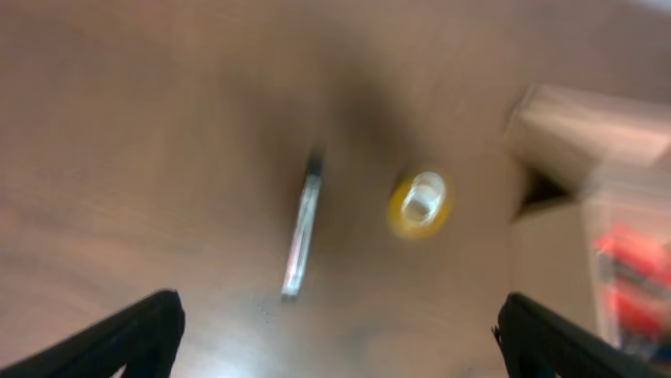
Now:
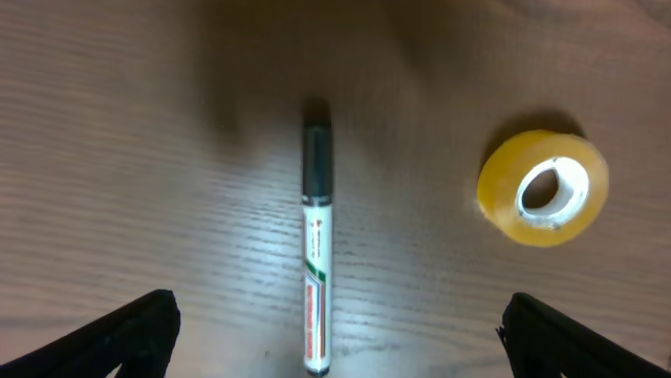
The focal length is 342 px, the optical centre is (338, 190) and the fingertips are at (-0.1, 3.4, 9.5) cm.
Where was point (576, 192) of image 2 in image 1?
[434, 204]
